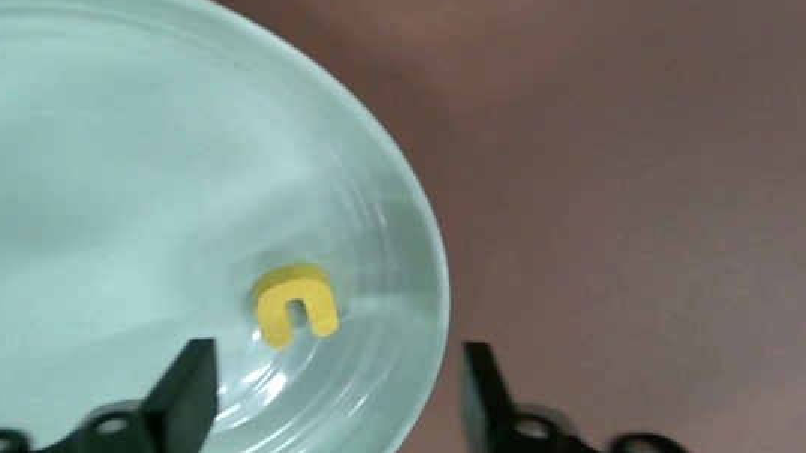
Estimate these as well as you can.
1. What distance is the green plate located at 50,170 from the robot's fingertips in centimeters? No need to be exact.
9
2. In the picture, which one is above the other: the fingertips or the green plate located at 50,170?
the green plate located at 50,170
